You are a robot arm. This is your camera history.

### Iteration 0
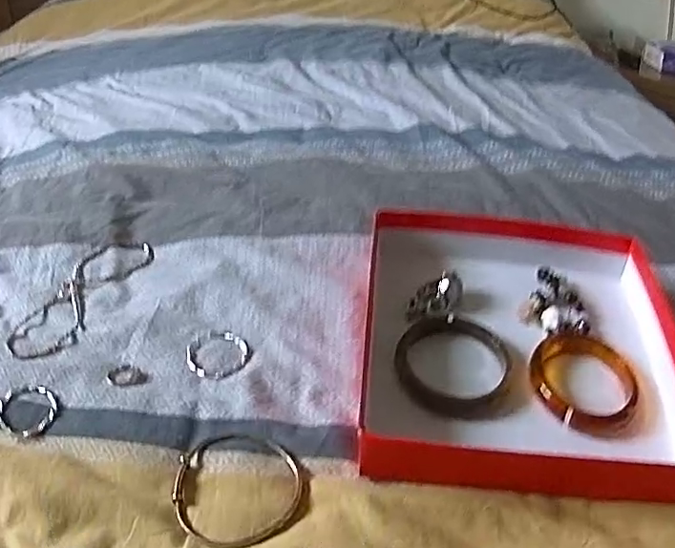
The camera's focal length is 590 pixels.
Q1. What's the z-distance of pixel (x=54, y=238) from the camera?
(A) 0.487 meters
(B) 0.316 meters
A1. A

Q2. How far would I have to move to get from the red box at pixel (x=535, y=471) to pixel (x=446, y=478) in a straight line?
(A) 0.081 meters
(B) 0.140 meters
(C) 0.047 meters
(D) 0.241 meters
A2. C

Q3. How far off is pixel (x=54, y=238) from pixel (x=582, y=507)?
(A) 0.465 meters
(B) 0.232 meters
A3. A

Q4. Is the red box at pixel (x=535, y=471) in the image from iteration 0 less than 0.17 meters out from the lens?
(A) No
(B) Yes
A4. A

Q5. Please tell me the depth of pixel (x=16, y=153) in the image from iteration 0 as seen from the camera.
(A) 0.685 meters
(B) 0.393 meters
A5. A


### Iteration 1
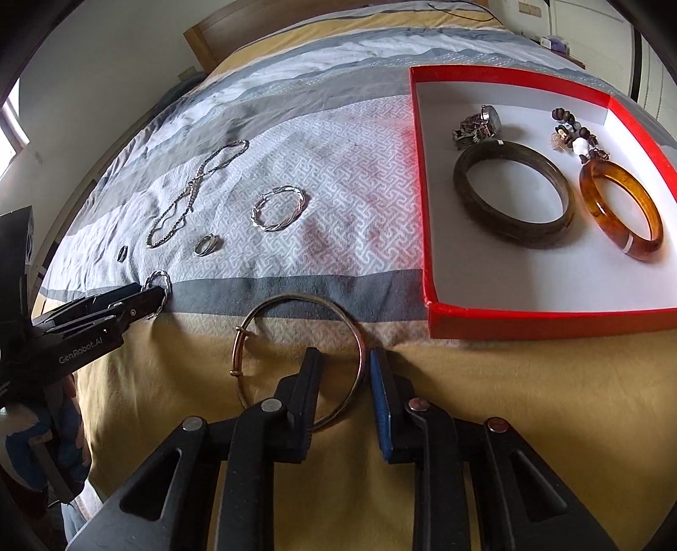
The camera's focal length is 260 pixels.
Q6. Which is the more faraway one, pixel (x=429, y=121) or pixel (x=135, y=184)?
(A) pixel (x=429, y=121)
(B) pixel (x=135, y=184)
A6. B

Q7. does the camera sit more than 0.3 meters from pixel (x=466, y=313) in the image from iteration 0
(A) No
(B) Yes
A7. B


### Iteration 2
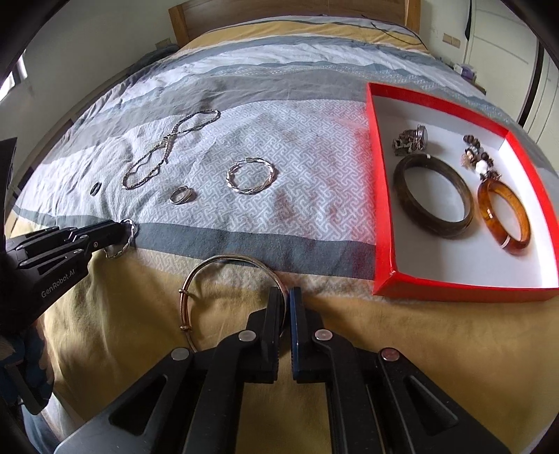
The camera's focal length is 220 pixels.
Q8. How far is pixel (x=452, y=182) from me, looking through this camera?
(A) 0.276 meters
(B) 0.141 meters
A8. B

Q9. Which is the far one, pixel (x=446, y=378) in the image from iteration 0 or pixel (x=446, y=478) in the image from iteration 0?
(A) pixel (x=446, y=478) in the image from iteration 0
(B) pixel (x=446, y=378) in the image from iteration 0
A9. B

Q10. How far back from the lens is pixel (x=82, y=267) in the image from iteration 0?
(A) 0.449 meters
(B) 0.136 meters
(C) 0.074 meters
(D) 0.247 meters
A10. A

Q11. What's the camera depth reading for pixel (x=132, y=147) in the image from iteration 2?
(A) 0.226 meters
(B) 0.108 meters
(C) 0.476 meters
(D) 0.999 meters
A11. A

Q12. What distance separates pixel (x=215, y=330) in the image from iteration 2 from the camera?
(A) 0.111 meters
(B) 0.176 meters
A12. A

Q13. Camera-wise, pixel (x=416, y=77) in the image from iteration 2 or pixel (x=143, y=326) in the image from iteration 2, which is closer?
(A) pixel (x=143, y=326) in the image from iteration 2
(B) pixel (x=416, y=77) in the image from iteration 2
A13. A

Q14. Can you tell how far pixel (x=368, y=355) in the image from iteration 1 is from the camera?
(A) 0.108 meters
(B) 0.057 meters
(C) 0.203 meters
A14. A

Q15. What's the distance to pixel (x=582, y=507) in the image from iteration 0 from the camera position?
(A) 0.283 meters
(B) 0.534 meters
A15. A

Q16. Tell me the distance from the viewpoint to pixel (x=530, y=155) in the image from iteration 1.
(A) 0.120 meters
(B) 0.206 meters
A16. A

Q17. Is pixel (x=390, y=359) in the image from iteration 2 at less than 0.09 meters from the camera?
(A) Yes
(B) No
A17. A

